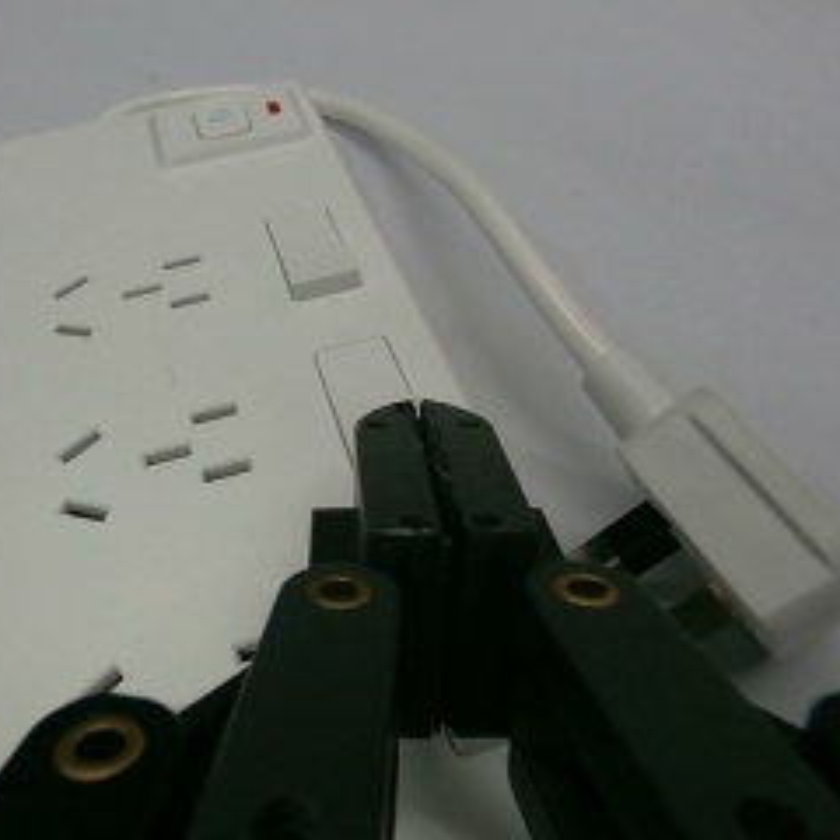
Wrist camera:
Query: If an editor dragged the two together until they overlapped, respecting occlusion by depth, which of the plug at x=789, y=568 or the power strip at x=201, y=327 would get covered?
Result: the power strip
Query: If the camera may only move in a straight line, which of the power strip at x=201, y=327 or the plug at x=789, y=568 is the shorter trip to bump?
Result: the plug
Query: A graduated filter darkens the photo progressively toward its bottom edge. Which of the plug at x=789, y=568 or the power strip at x=201, y=327 gets darkened more?
Result: the plug
Query: In image pixels, stepping by dx = x of the plug at x=789, y=568 minus x of the power strip at x=201, y=327 moves you which way, left or right?
Result: right
Query: If air were blown at the power strip at x=201, y=327 from the photo's middle outward, which way would the power strip at x=201, y=327 be pushed, right or left?
Result: left
